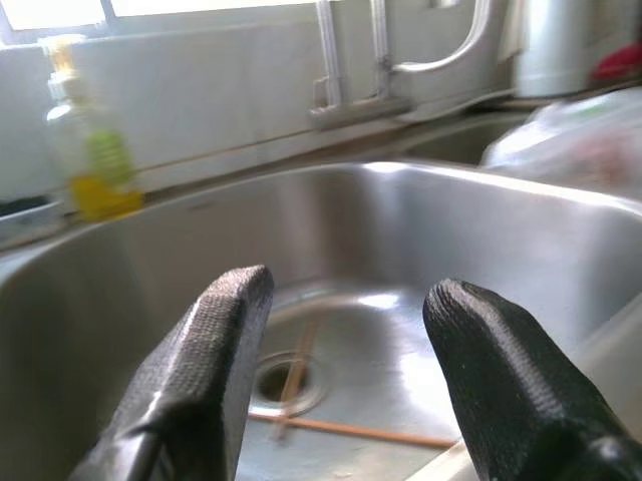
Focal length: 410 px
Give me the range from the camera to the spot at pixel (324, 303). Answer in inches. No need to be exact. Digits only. 22
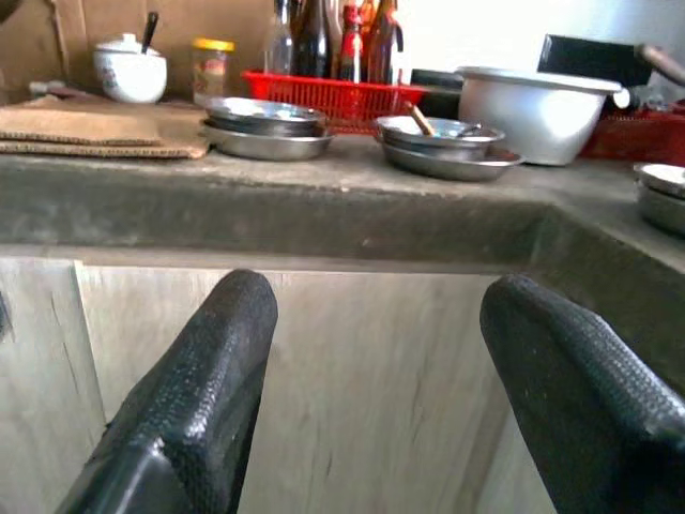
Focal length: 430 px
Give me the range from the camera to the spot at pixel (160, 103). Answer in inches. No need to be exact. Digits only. 31
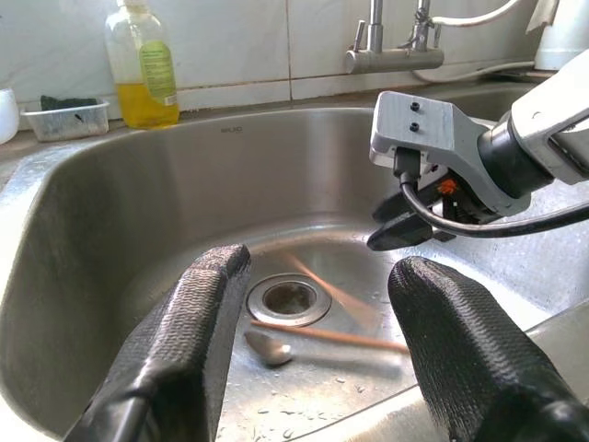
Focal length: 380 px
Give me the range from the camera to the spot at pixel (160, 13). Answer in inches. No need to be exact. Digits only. 18
